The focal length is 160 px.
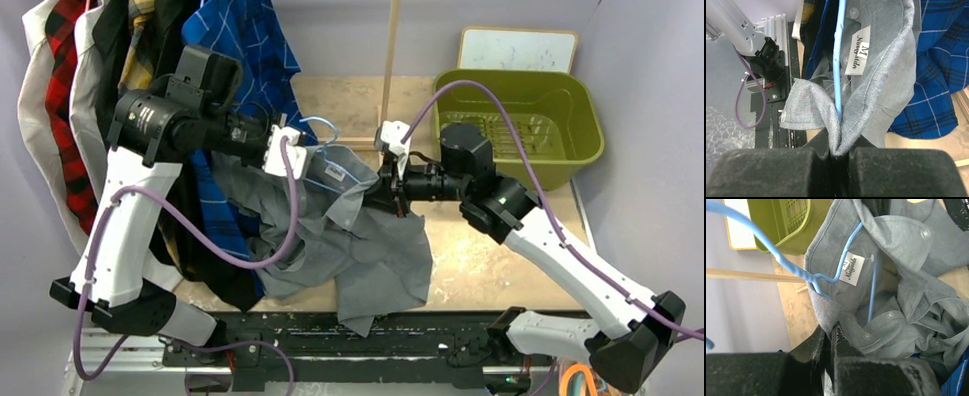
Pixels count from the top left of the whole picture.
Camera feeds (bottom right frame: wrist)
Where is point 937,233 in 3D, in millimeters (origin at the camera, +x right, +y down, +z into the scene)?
(254, -170, 409)

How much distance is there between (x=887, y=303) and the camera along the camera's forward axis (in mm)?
262

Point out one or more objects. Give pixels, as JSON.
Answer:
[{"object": "hanger", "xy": [784, 262]}]

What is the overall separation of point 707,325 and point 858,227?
607 mm

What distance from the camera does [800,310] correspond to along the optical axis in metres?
0.698

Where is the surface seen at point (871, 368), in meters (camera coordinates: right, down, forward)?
(0.006, 0.014, 0.031)

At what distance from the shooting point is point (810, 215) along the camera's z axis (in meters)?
0.445

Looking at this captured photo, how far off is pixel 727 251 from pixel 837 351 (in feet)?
2.462

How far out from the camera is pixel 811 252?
0.489ft

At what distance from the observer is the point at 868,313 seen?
22.6 centimetres

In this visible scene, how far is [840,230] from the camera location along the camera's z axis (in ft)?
0.520

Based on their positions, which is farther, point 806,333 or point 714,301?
point 806,333

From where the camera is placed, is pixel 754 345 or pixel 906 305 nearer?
pixel 906 305

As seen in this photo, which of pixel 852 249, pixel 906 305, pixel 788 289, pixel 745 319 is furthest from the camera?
pixel 788 289

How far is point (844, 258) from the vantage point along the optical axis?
0.544 feet

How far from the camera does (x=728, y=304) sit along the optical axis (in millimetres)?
593

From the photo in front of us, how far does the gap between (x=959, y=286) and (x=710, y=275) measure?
1.852 feet

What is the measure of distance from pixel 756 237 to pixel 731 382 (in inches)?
26.11
